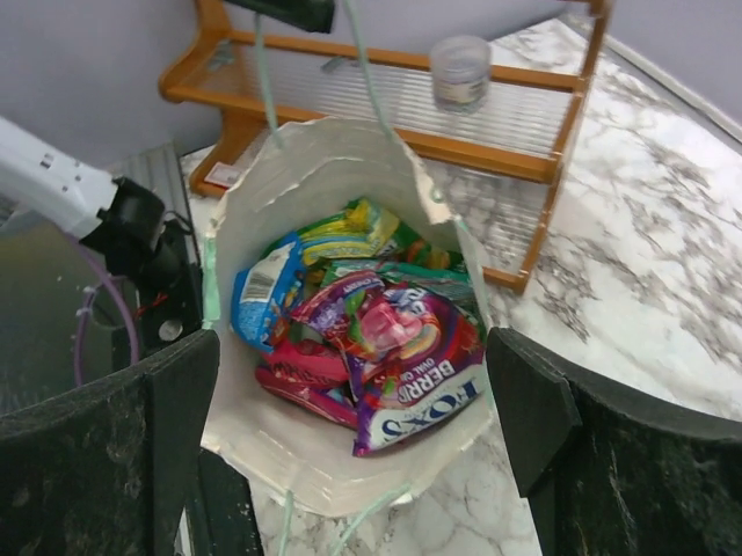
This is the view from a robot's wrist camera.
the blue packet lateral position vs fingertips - 0.067m to the left
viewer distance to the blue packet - 0.325m
